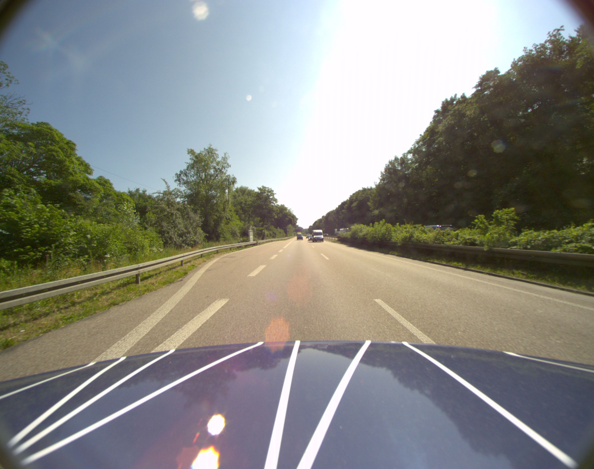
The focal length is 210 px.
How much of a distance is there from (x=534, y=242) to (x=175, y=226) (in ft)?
65.2

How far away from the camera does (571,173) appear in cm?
1805

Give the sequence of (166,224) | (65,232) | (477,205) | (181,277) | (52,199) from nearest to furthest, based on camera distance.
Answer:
(65,232) < (181,277) < (166,224) < (52,199) < (477,205)

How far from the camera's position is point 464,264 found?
8.93 m

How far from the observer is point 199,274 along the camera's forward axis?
366 inches

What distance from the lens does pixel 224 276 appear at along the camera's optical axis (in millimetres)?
8785

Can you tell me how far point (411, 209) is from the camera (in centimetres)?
4724

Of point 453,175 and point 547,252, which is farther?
point 453,175

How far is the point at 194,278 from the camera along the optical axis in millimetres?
8533

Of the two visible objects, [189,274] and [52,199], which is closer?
[189,274]

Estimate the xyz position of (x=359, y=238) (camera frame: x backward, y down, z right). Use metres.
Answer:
(-22.45, 0.15, 6.65)

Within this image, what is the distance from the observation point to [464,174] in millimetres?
32909

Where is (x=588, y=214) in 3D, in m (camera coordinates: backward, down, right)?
(-16.69, -1.83, 23.23)

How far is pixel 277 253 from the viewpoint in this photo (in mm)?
18892

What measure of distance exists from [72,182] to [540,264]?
29685mm

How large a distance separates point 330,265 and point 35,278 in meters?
10.2

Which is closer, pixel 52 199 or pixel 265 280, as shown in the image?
pixel 265 280

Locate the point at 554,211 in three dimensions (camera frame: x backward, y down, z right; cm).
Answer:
(-1925, -233, 2368)

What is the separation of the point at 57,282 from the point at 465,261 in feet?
46.5

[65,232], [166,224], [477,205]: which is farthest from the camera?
[477,205]

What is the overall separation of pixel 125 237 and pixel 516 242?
1531 cm

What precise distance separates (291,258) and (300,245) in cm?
1564

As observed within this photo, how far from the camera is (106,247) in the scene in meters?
8.16
